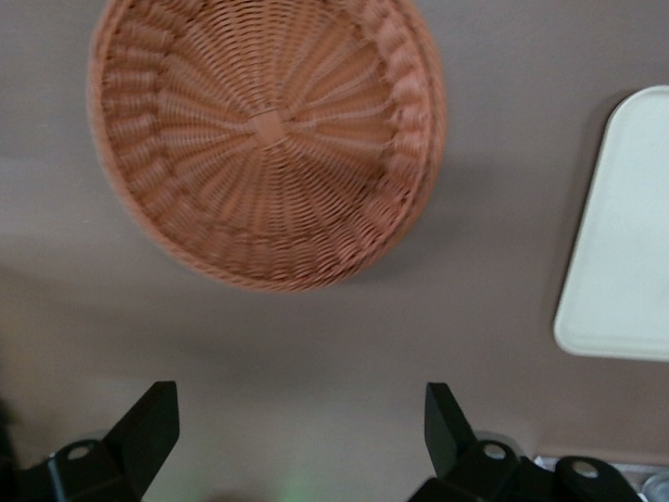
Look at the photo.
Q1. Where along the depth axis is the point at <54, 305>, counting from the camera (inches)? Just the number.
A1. 19.4

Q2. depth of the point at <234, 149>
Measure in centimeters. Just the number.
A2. 39.5

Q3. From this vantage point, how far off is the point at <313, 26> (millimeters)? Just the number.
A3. 349

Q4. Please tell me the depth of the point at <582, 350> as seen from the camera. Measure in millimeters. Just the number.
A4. 447

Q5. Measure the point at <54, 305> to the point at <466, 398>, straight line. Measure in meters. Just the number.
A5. 0.495

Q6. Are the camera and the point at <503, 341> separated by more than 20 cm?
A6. yes

